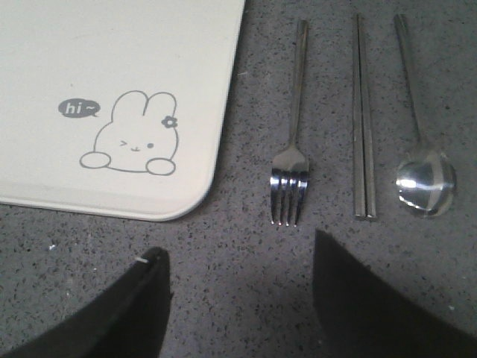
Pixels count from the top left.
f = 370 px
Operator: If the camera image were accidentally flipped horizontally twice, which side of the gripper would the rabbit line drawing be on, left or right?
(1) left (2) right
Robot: (1) left
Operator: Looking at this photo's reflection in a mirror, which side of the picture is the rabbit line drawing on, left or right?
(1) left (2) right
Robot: (2) right
